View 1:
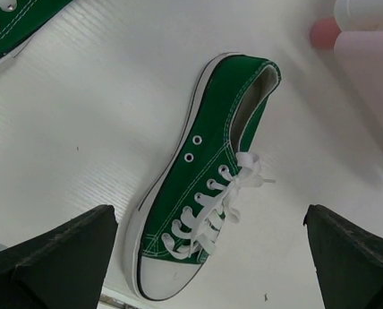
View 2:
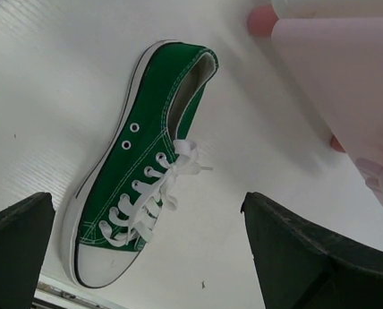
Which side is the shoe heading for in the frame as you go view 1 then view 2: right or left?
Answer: left
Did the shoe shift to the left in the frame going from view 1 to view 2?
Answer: yes
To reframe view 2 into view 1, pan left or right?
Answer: left
